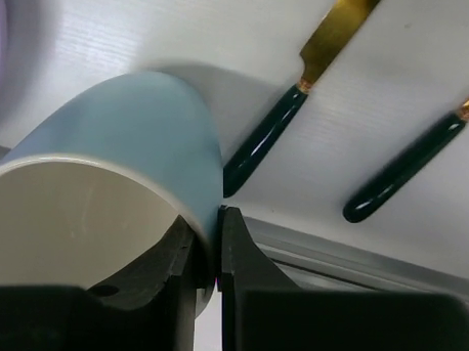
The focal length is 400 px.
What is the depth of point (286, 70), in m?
0.20
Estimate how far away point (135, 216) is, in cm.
18.1
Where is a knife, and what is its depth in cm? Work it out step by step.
Pixel: (342, 25)
Opposite edges: (307, 41), (333, 60)
Span in pixels = √((333 − 307)² + (60 − 41)²) = 32 px
Physical span ≈ 1.5 cm
Depth = focal length × physical span / span in pixels = 400 × 1.5 / 32 = 18.8 cm
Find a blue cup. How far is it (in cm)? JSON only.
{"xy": [128, 137], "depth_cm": 12.5}
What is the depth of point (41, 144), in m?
0.12
